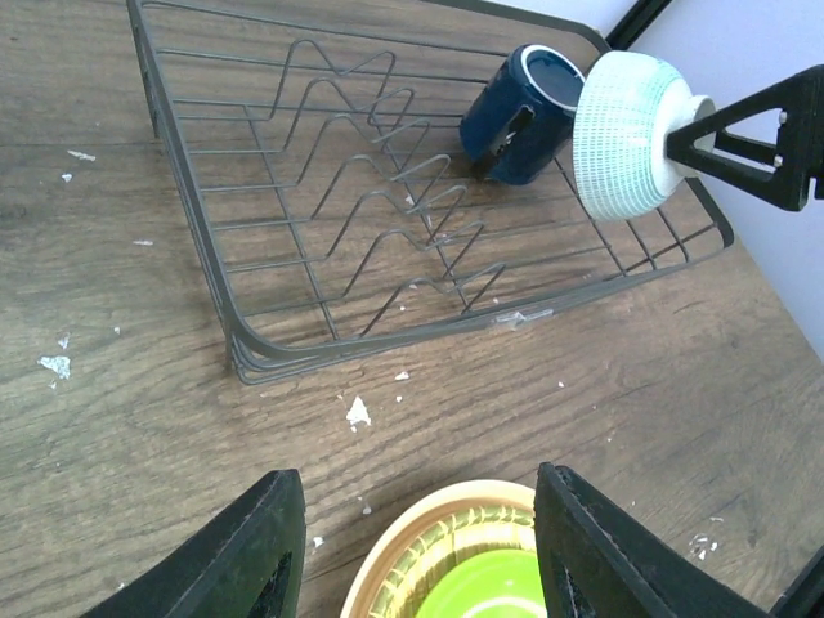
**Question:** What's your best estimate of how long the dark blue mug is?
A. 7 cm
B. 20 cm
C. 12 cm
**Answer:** C

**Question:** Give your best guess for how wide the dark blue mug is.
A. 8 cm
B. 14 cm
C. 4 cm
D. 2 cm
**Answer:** A

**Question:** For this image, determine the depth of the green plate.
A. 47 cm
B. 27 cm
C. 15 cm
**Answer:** B

